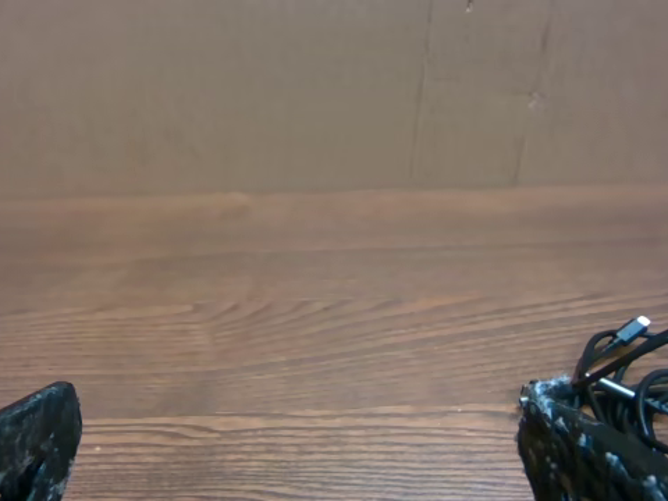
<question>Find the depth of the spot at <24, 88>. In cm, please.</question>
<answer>53.2 cm</answer>
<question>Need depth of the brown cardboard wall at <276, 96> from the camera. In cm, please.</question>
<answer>56.0 cm</answer>
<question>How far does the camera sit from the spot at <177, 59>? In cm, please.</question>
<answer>53.0 cm</answer>
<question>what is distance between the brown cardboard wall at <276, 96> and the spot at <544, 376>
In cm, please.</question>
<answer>42.6 cm</answer>
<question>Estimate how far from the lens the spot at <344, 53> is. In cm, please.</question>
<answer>54.3 cm</answer>
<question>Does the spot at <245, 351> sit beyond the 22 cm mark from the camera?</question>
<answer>yes</answer>
